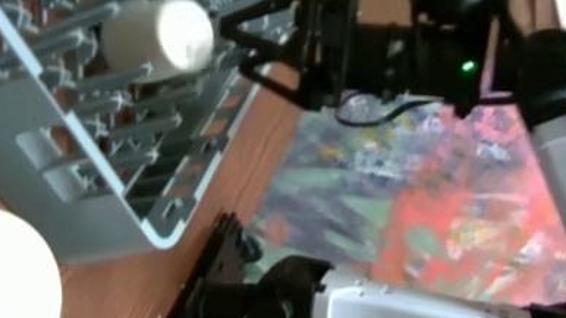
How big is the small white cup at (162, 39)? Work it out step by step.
Real size: about 9.5 cm
Endpoints: (101, 39), (213, 39)
Apparent size = 213 - 101 = 112 px
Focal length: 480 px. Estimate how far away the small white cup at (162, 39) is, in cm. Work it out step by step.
Distance = focal length * real size / apparent size = 480 * 9.5 / 112 = 40.7 cm
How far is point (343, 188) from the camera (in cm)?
109.5
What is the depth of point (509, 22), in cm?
35.2
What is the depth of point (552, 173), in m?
0.36
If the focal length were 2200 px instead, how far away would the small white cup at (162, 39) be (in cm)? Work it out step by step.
Distance = focal length * real size / apparent size = 2200 * 9.5 / 112 = 186.6 cm
